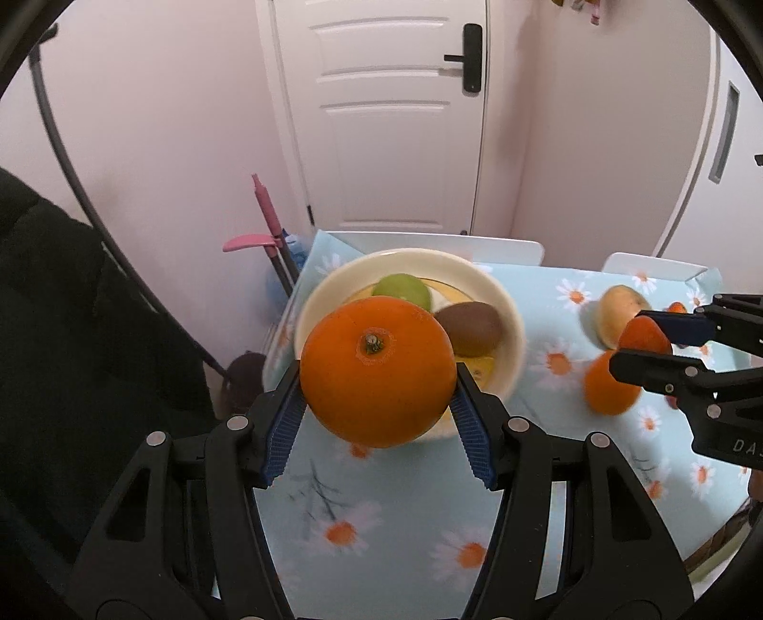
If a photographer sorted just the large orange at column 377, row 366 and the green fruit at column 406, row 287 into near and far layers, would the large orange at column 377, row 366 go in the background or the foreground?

the foreground

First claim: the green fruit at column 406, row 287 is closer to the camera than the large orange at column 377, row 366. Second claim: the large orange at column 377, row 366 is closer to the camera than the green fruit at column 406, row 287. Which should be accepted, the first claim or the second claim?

the second claim

